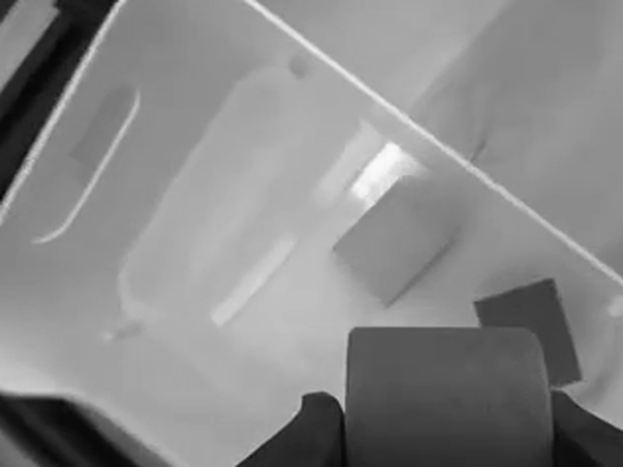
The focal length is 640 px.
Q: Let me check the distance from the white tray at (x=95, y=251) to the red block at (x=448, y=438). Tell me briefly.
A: Roughly 19.8 cm.
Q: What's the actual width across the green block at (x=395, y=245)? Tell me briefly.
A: Maybe 4.3 cm.
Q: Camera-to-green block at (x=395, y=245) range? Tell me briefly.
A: The depth is 24.7 cm.
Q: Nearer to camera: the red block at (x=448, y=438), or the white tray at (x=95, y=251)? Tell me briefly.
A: The red block.
